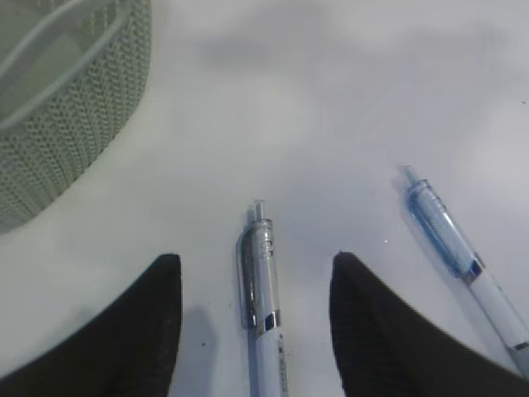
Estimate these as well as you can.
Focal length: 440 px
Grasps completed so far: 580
Is the pointing axis of your fingers within 0.021 metres of the silver-and-white clicker pen at column 261, row 307? True or false?
Answer:
False
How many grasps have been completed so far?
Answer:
580 grasps
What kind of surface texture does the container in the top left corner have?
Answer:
a mesh of small holes
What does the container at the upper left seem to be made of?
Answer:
metal mesh
What is the depth gap between the gripper fingertips and the silver-and-white clicker pen at column 261, row 307, along the approach direction only in metres? Just the number.
Answer:
0.054
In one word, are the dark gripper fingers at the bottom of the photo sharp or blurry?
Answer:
blurry
